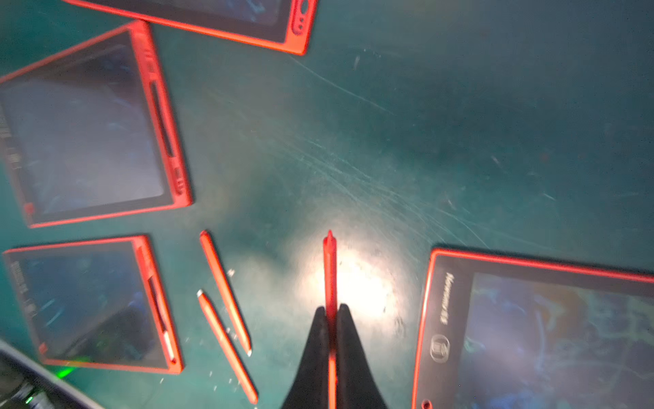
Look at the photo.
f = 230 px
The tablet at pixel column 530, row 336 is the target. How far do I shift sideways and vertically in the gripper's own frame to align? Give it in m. To line the gripper up with the tablet at pixel column 530, row 336 in its own frame, it should move 0.139 meters to the right and 0.067 meters down.
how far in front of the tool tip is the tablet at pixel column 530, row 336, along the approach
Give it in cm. I'd say 3.8 centimeters.
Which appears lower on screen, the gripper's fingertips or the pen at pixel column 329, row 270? The gripper's fingertips are lower in the image.
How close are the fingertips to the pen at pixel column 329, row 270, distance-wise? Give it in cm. The fingertips are 2.6 centimeters from the pen at pixel column 329, row 270.
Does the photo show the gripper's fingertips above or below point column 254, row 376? In the photo, the gripper's fingertips are above point column 254, row 376.
